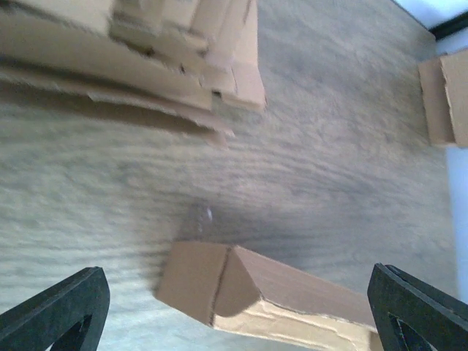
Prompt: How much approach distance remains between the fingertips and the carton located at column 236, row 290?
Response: The carton located at column 236, row 290: 2.1 inches.

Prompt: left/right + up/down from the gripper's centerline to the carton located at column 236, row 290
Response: The offset is 0.0 inches to the left and 2.3 inches down.

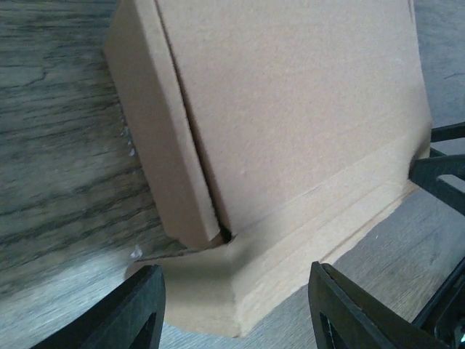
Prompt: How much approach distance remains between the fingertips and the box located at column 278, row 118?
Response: The box: 1.5 inches.

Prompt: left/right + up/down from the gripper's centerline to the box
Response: The offset is 0.6 inches to the right and 1.8 inches up.

